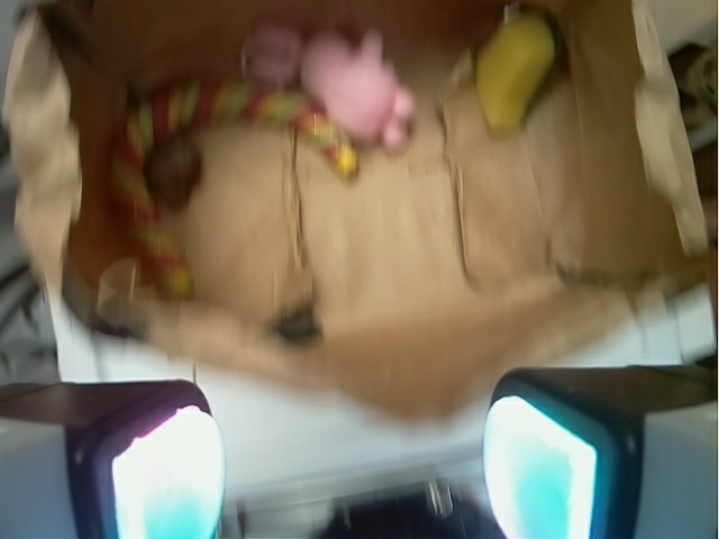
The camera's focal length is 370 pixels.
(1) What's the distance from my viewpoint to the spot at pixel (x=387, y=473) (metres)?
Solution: 0.236
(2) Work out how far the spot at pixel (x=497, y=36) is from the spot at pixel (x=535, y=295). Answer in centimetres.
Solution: 15.5
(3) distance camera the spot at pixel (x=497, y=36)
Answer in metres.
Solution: 0.200
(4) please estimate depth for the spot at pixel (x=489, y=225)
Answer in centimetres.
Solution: 24.5
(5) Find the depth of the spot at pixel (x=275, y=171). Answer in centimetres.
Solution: 24.7
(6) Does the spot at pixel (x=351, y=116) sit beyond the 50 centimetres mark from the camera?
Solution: nope
